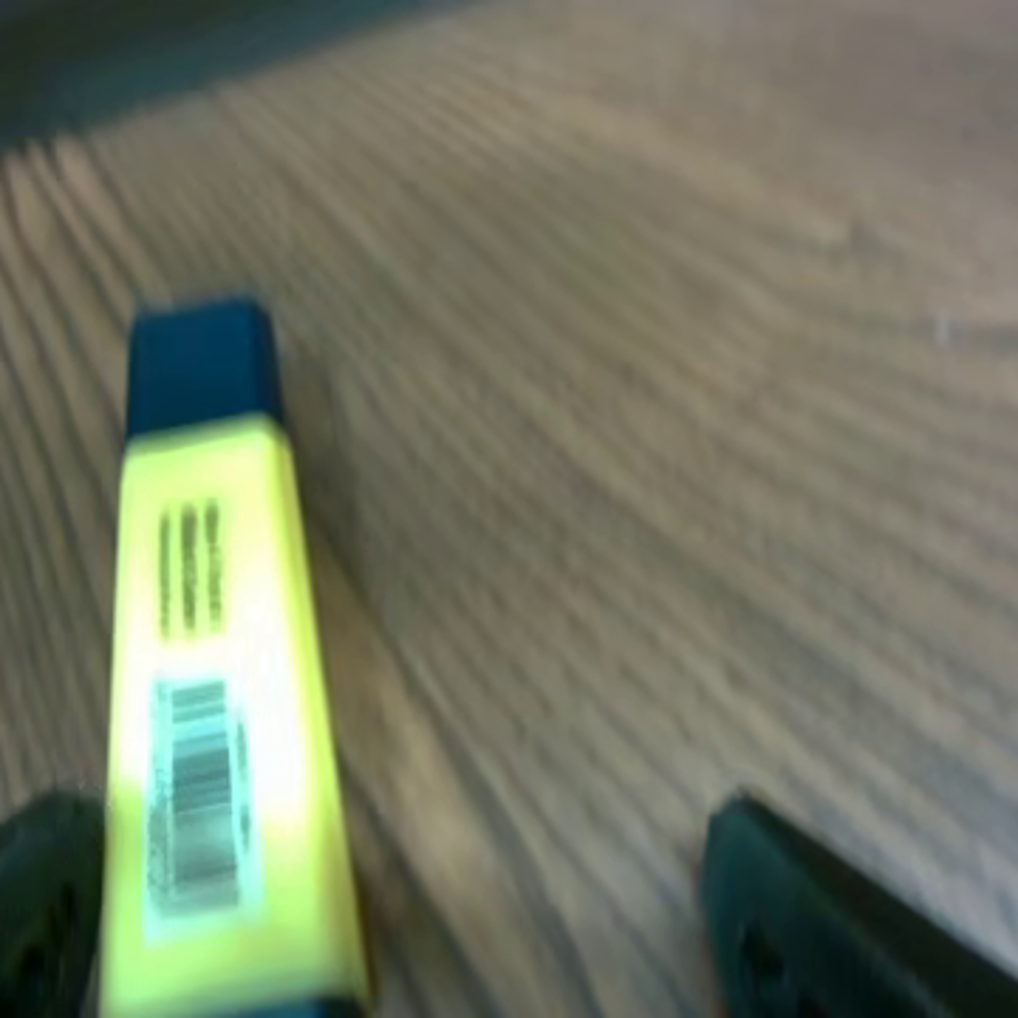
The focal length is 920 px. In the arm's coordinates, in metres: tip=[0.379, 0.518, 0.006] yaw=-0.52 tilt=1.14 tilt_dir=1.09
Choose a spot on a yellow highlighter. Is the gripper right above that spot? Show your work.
Yellow highlighter: at (233, 920)
Where the gripper would land: (418, 879)
Offset right in the picture ≈ -0.016 m
Offset up in the picture ≈ -0.009 m
Picture right, in the arm's axes = (cos(yaw), sin(yaw)) = (cos(-0.52), sin(-0.52)) = (0.868, -0.497)
Picture up, in the arm's axes = (-sin(yaw), cos(yaw)) = (0.497, 0.868)
Move = offset right * picture right + offset up * picture up = -0.016 * (0.868, -0.497) + (-0.009) * (0.497, 0.868) = (-0.018, 0.000) m
Goal = tip + move = (0.379, 0.518) + (-0.018, 0.000) = (0.361, 0.518) m
Length of the move = sqrt((-0.018)^2 + 0.000^2) = 0.018 m
Lined up (within 0.02 m)? 0.018 < 0.02, so yes
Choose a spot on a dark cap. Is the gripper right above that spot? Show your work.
Dark cap: at (202, 349)
Where the gripper would land: (418, 879)
Offset right in the picture ≈ -0.032 m
Offset up in the picture ≈ 0.076 m
Picture right, in the arm's axes = (cos(yaw), sin(yaw)) = (cos(-0.52), sin(-0.52)) = (0.868, -0.497)
Picture up, in the arm's axes = (-sin(yaw), cos(yaw)) = (0.497, 0.868)
Move = offset right * picture right + offset up * picture up = -0.032 * (0.868, -0.497) + 0.076 * (0.497, 0.868) = (0.010, 0.082) m
Goal = tip + move = (0.379, 0.518) + (0.010, 0.082) = (0.389, 0.600) m
Length of the move = sqrt(0.010^2 + 0.082^2) = 0.083 m
Lined up (within 0.02 m)? 0.083 >= 0.02, so no
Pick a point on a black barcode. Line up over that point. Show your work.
Black barcode: at (202, 804)
Where the gripper would land: (418, 879)
Offset right in the picture ≈ -0.021 m
Offset up in the picture ≈ 0.003 m
Picture right, in the arm's axes = (cos(yaw), sin(yaw)) = (cos(-0.52), sin(-0.52)) = (0.868, -0.497)
Picture up, in the arm's axes = (-sin(yaw), cos(yaw)) = (0.497, 0.868)
Move = offset right * picture right + offset up * picture up = -0.021 * (0.868, -0.497) + 0.003 * (0.497, 0.868) = (-0.017, 0.013) m
Goal = tip + move = (0.379, 0.518) + (-0.017, 0.013) = (0.362, 0.531) m
Length of the move = sqrt((-0.017)^2 + 0.013^2) = 0.021 m
Lined up before moving (within 0.02 m)? 0.021 >= 0.02, so no
